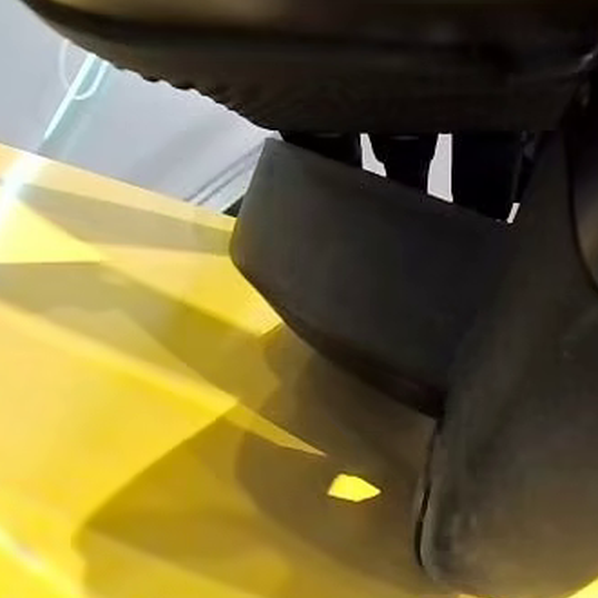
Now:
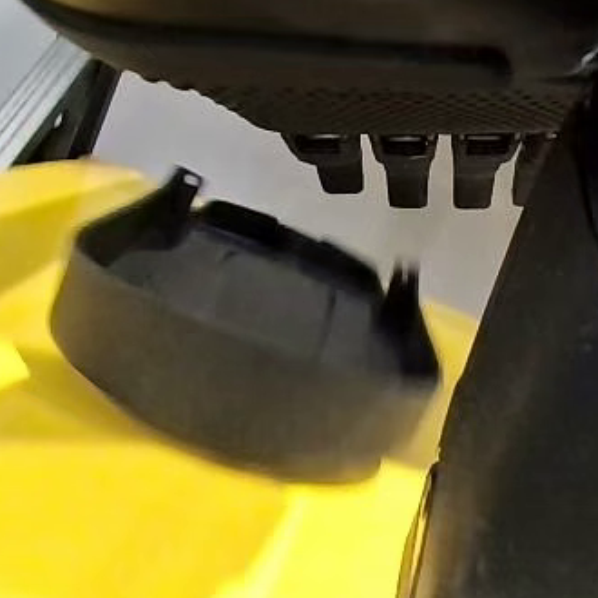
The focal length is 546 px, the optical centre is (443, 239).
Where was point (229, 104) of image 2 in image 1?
on the gripper
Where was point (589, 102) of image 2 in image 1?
on the gripper
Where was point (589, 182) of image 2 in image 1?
on the gripper
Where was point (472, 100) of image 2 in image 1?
on the gripper
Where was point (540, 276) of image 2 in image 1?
on the gripper
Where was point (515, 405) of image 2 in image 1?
on the gripper
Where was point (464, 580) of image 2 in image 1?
on the gripper
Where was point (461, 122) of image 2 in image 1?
on the gripper
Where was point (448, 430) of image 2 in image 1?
on the gripper
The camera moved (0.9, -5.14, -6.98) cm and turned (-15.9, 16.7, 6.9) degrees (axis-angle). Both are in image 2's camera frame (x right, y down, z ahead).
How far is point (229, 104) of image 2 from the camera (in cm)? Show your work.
Match in image 1: it moves with the camera, so can't triangulate
Depth ≈ 8.3 cm
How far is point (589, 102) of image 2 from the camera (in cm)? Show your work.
Match in image 1: it moves with the camera, so can't triangulate
Depth ≈ 6.4 cm
